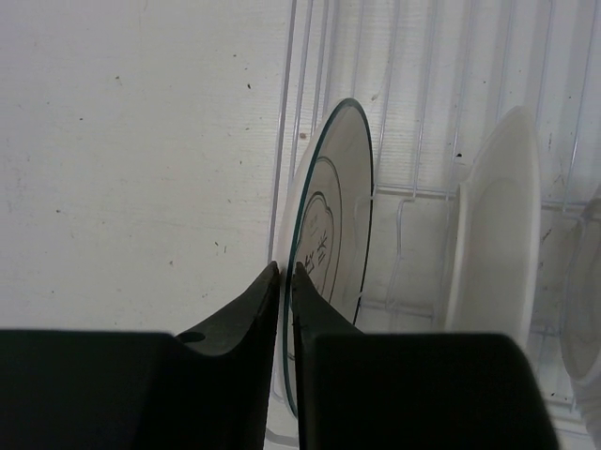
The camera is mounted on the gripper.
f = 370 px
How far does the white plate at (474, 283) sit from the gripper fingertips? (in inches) 3.5 in
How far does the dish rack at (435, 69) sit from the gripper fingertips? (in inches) 10.7 in
